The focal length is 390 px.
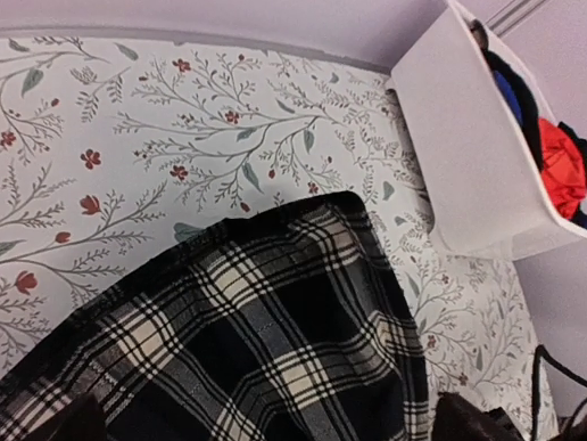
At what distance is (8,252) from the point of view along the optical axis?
0.21 meters

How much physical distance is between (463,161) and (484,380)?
0.914 feet

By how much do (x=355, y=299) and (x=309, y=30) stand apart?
375 mm

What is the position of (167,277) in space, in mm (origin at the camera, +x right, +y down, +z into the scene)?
(-76, 35, 225)

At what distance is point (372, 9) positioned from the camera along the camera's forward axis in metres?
0.47

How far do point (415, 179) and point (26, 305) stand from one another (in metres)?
0.46

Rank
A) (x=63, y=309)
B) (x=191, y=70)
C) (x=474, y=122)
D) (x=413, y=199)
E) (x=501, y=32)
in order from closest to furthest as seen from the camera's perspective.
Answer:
(x=63, y=309) < (x=191, y=70) < (x=474, y=122) < (x=413, y=199) < (x=501, y=32)

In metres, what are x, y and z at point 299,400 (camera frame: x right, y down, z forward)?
(0.005, 0.117, 0.235)

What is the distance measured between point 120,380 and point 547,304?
2.240ft

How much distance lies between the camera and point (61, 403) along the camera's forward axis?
0.15 metres

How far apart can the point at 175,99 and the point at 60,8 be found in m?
0.15

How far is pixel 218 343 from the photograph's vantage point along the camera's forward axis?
9.27 inches

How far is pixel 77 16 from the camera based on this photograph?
0.30 meters

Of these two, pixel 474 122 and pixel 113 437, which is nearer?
pixel 113 437

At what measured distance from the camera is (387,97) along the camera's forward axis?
553mm

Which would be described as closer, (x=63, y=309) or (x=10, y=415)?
(x=10, y=415)

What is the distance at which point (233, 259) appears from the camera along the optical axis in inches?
9.60

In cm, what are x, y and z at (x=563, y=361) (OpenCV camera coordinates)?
(49.8, 25.4, 56.1)

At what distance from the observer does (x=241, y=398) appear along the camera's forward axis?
228 mm

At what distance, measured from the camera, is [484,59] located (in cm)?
38.6

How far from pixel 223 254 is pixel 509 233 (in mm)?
318

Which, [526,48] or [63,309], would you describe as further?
[526,48]

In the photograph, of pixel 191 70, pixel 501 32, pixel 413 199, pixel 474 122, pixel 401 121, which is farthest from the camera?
pixel 501 32
